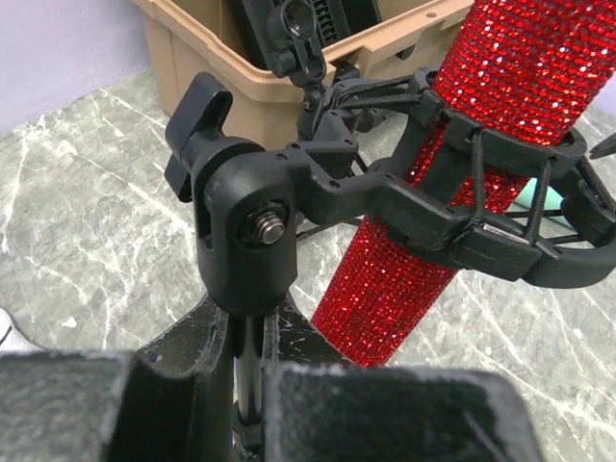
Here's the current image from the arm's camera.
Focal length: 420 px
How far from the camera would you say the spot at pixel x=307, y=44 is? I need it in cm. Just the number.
28.6
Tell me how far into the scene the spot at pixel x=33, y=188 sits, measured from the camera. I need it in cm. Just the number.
43.7
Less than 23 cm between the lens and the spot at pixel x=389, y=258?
yes
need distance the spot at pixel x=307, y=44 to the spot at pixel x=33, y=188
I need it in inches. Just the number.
13.8
